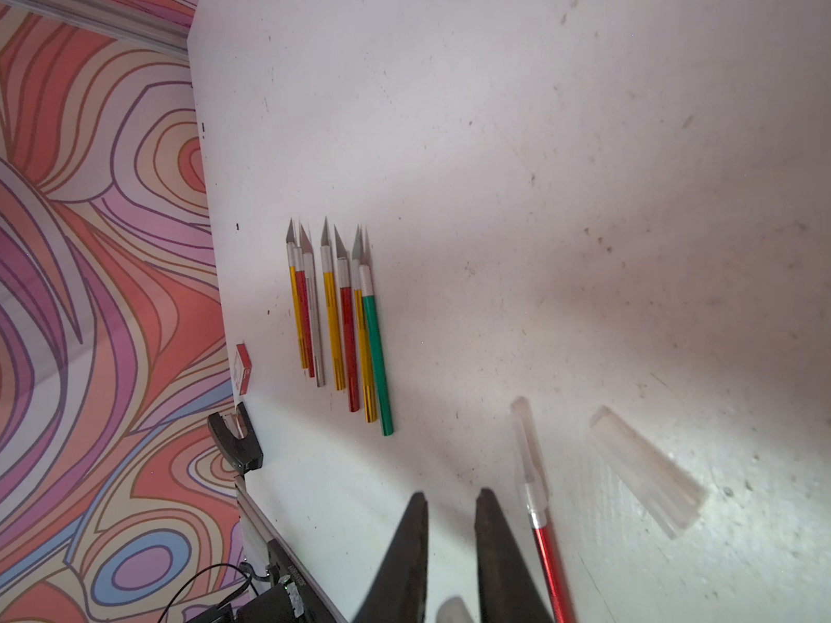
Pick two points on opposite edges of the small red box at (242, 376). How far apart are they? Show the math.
Actual span ≈ 7.2 cm
Edges: (241, 395), (244, 344)
Apparent span = sqrt((244 - 241)^2 + (395 - 344)^2) = 51 px
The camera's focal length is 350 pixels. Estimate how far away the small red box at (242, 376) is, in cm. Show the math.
Distance = focal length * actual span / apparent span = 350 * 7.2 / 51 = 49.4 cm
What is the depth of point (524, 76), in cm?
15.1
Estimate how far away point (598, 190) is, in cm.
13.4
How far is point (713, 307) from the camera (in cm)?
11.3
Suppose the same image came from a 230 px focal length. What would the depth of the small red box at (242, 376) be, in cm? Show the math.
Distance = focal length * actual span / apparent span = 230 * 7.2 / 51 = 32.5 cm
